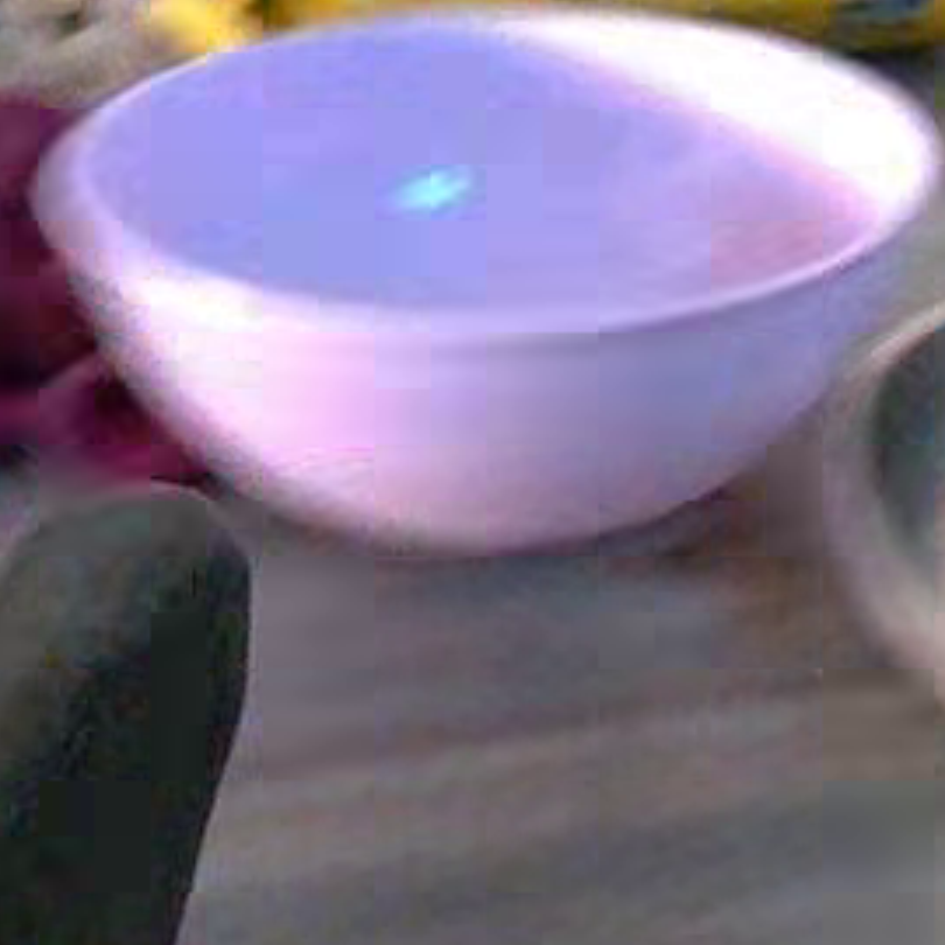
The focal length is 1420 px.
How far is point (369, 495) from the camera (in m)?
0.216
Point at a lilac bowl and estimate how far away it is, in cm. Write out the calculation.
Pixel: (516, 358)
Opposite edges: (78, 280), (887, 280)
Size in pixels = 887 - 78 = 809 px
Real size ≈ 11.6 cm
Depth = focal length * real size / size in pixels = 1420 * 11.6 / 809 = 20.4 cm
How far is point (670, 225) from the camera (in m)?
0.271
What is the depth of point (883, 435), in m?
0.229
